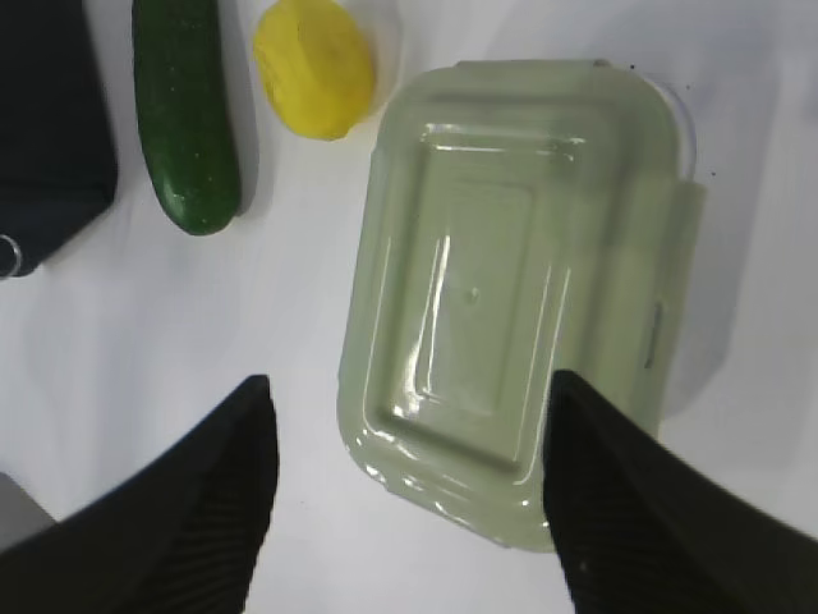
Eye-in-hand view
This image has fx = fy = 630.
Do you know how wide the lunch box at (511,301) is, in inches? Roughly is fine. 4 inches
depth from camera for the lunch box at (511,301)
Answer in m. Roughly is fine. 0.19 metres
